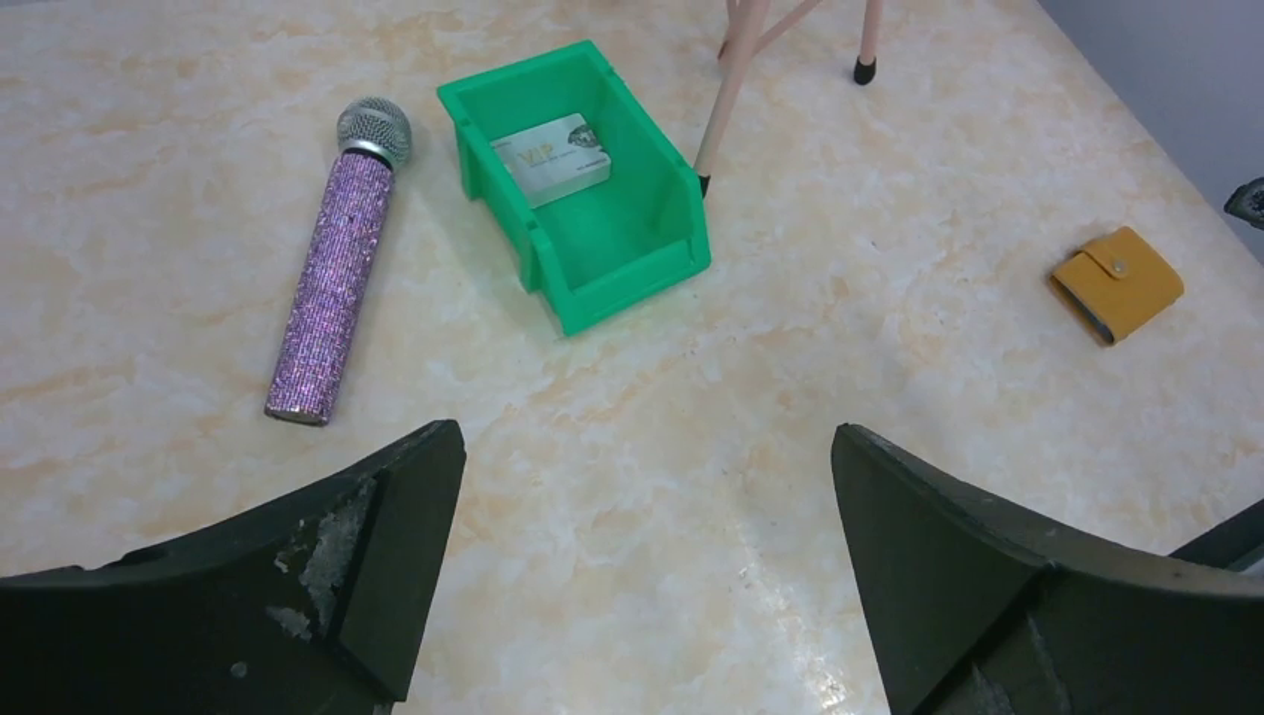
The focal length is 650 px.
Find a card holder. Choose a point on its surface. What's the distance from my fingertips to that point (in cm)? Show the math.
Where the fingertips would meet: pixel (642, 441), depth ≈ 14.9 cm
Card holder: pixel (1117, 283), depth ≈ 53.8 cm
Forward = object depth - fingertip depth = 53.8 - 14.9 = 38.9 cm
Right of the fingertips ≈ 40.1 cm
Down from the fingertips ≈ -8.2 cm
Total distance = √(forward² + right² + down²) = √(38.9² + 40.1² + (-8.2)²) = 56.5 cm
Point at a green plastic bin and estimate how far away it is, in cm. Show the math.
Location: (607, 245)
Edge pixels: (520, 63), (639, 300)
Apparent span = √((639 - 520)² + (300 - 63)²) = 265 px
Physical span ≈ 18.3 cm
Distance = focal length × physical span / apparent span = 650 × 18.3 / 265 = 44.9 cm
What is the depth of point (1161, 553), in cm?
46.3
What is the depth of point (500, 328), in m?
0.446
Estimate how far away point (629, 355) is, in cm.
45.5
